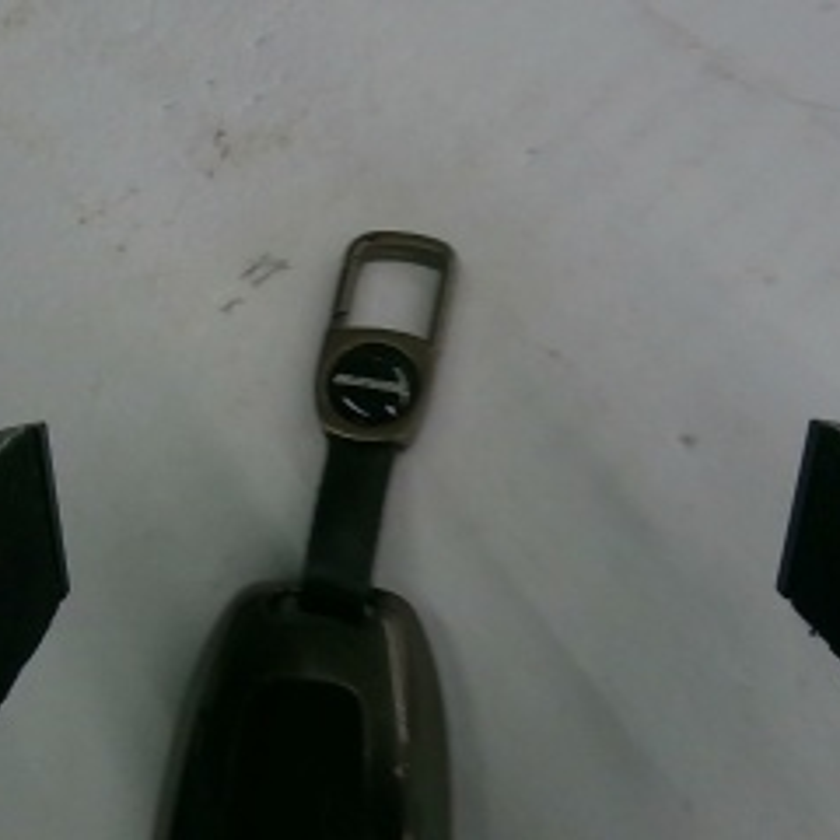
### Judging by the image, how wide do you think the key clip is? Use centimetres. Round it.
It's about 2 cm across.

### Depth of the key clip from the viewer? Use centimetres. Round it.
Its depth is about 13 cm.

